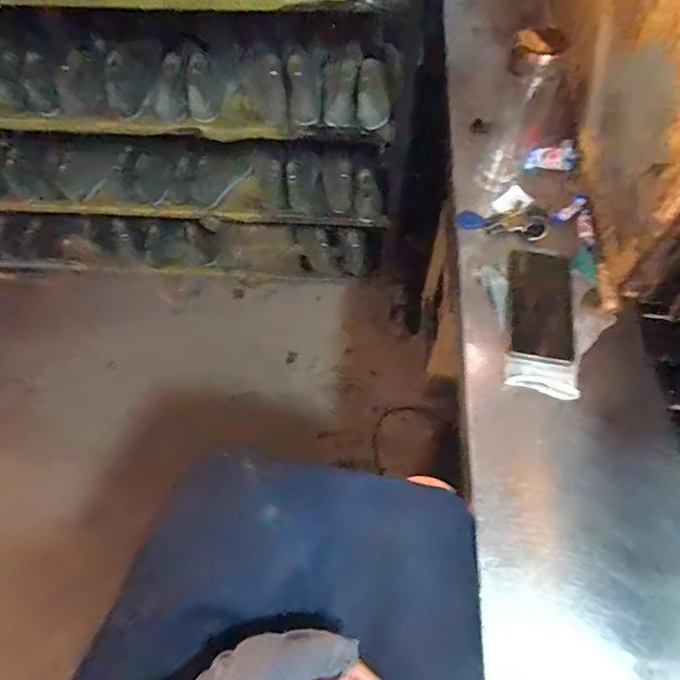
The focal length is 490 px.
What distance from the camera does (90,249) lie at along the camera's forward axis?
54.09 inches

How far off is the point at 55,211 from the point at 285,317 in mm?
623

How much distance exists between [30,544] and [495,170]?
142.0 centimetres

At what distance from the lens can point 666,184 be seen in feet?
1.713

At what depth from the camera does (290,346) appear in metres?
1.393

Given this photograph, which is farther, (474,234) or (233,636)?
(474,234)

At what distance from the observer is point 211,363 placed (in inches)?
56.90

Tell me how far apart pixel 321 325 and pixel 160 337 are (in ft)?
2.322

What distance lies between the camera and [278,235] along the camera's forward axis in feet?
4.282

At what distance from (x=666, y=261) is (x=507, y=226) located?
0.192 m

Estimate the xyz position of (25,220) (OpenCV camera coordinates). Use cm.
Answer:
(-78.9, -29.9, 123.4)

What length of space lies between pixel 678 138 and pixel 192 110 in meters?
0.809

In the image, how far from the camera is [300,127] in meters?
0.966

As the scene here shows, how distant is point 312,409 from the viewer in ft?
4.493

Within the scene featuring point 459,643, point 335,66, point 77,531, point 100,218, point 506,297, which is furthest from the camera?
point 77,531

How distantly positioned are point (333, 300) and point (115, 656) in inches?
40.82

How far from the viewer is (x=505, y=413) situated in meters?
0.789

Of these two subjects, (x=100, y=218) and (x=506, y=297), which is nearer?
(x=506, y=297)

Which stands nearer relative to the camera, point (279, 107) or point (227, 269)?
point (279, 107)

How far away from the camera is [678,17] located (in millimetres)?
522

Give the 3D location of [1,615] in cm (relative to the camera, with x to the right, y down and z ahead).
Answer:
(-86.2, 70.1, 125.1)

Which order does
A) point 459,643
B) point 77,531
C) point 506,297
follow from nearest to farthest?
point 459,643 < point 506,297 < point 77,531

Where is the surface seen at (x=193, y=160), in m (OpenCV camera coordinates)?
(-0.322, -0.396, 1.081)
